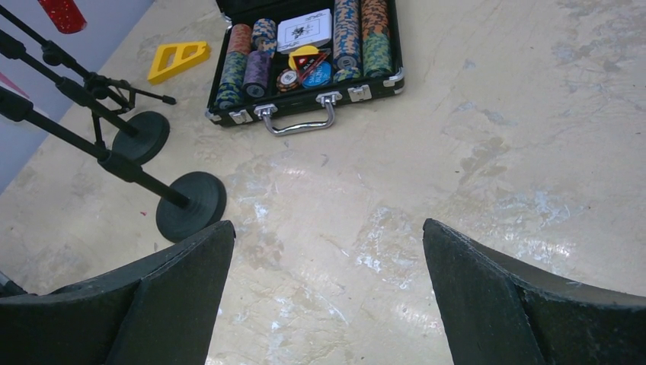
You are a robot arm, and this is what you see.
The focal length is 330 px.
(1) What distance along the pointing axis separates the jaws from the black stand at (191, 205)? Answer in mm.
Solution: I'd say 214 millimeters.
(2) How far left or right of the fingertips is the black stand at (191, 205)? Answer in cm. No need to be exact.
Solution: About 19 centimeters left.
